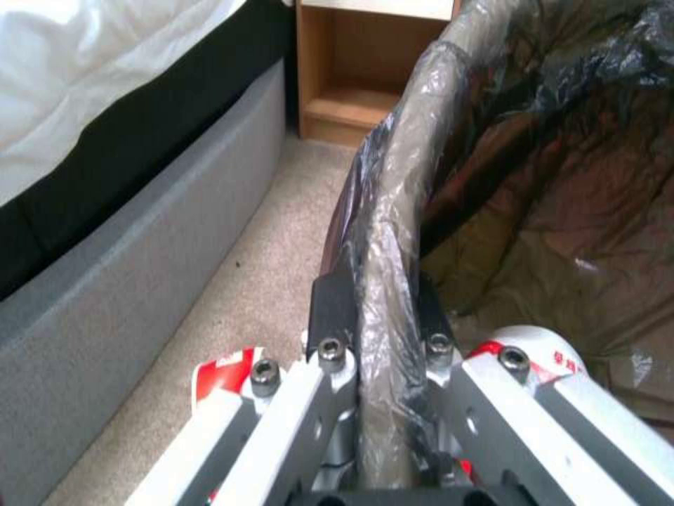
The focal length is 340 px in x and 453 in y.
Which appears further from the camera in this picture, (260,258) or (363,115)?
(363,115)

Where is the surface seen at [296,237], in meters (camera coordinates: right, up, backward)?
(-0.079, 0.028, -0.683)

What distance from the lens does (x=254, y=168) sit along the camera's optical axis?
2.216 feet

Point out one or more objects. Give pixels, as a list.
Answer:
- trash bin (399,210)

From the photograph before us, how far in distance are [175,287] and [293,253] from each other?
22.1 centimetres

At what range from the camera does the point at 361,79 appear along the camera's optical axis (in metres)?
1.159

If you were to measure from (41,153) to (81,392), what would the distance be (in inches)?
8.12

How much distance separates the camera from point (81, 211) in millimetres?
356

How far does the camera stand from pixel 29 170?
278 mm

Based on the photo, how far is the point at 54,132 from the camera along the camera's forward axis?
29.0 cm

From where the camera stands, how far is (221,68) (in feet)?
1.823

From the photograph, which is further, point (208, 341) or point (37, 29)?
point (208, 341)

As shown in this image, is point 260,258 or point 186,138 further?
point 260,258

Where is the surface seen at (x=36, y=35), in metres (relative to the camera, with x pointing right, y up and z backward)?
(-0.224, 0.124, -0.253)

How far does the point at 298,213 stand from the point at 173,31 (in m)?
0.376

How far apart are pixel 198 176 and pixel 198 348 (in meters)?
0.191

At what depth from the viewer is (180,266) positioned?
1.633 ft

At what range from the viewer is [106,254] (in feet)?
1.245
